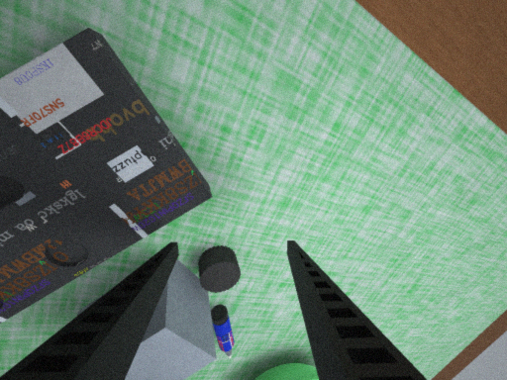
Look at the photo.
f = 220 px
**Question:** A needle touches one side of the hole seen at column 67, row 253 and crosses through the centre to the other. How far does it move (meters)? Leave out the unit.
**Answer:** 0.02

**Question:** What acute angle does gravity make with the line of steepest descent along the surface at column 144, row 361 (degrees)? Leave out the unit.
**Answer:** 90

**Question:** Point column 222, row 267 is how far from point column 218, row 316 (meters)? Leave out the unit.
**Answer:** 0.07

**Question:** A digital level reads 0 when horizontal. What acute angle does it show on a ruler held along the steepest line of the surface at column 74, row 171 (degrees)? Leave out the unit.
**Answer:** 0

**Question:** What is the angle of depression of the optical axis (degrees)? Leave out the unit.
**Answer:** 59

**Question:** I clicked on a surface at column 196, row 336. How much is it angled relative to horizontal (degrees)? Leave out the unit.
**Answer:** 90

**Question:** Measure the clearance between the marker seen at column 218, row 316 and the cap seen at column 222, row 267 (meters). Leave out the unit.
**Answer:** 0.04

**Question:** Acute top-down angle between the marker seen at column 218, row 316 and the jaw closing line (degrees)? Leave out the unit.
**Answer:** 85

